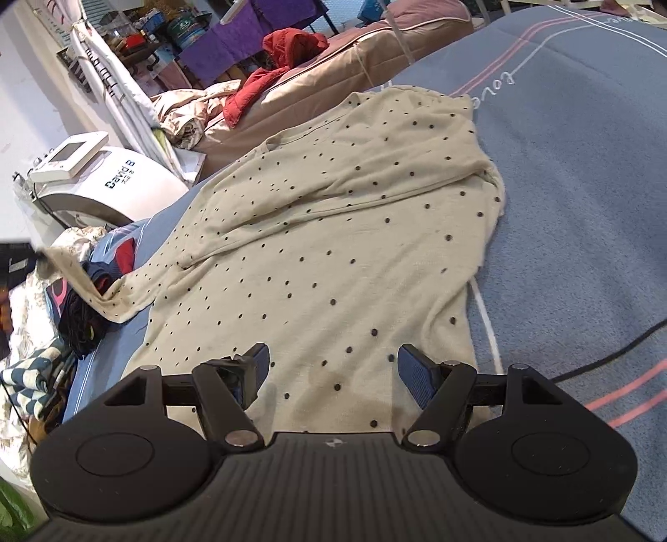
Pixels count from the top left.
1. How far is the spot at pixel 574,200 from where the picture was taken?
Roughly 15.9 centimeters.
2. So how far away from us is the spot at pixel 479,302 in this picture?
Roughly 17.1 centimeters.
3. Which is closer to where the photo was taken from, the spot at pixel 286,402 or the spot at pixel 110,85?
The spot at pixel 286,402.
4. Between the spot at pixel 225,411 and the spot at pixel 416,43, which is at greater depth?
The spot at pixel 416,43.
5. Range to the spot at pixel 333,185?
Roughly 28.8 centimeters.
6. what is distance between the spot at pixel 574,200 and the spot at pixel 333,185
Roughly 20.8 centimeters.
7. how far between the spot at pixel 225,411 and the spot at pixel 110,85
Roughly 150.2 centimeters.
